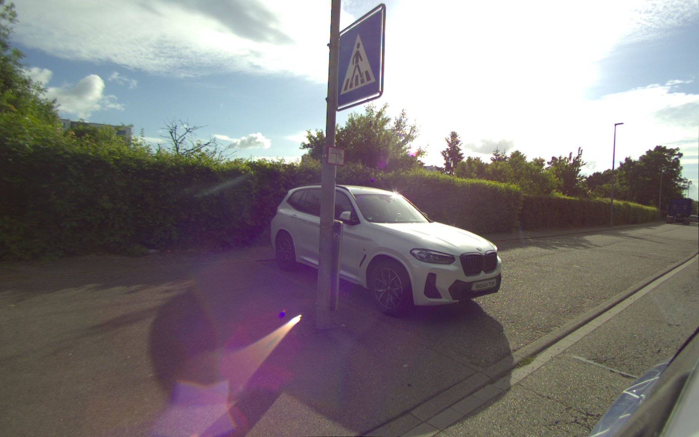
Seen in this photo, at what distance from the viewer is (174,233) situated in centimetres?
797

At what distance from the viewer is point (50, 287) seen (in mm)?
4924

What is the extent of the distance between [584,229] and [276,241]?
2376cm

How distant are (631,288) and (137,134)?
11.5 metres

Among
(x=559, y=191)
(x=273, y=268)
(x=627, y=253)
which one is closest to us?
(x=273, y=268)

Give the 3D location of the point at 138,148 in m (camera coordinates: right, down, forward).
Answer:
(-5.19, -1.60, 9.08)

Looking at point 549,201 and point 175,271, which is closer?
point 175,271

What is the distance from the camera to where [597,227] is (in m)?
26.9

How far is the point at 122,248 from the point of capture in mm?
7327

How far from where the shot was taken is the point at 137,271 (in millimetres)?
6079

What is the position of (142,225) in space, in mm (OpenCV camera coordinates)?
(-4238, 216, 7581)

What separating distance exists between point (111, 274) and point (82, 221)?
2049mm

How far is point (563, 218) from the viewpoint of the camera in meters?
24.5

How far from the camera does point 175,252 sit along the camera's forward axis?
7.84 metres

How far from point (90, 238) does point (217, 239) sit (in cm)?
254

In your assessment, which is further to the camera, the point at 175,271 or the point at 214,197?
the point at 214,197

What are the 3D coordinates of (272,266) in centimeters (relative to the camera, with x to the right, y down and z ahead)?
(-145, 101, 726)

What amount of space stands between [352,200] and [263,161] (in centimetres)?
480

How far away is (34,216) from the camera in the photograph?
6.74 metres

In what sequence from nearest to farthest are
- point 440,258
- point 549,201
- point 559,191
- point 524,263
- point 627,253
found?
point 440,258 → point 524,263 → point 627,253 → point 549,201 → point 559,191

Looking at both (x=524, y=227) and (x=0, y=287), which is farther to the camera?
(x=524, y=227)

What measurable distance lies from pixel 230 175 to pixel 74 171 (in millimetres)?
3035

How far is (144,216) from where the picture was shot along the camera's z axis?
773 centimetres
